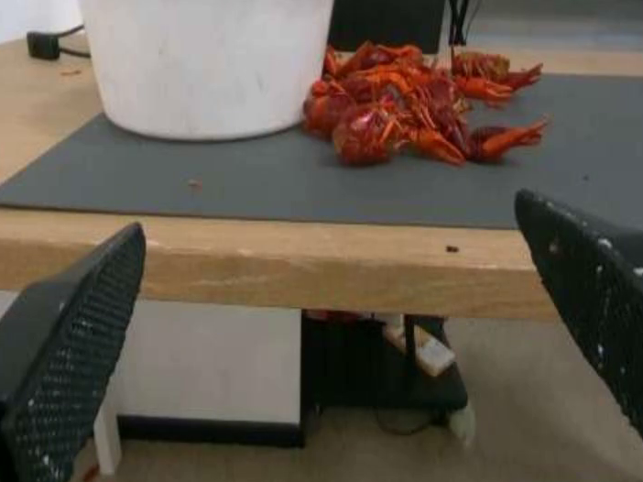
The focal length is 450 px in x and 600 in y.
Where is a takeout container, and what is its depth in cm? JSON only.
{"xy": [209, 53], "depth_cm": 30.7}
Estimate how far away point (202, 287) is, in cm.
21.8
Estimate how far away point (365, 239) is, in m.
0.222
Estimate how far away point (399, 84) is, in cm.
39.3
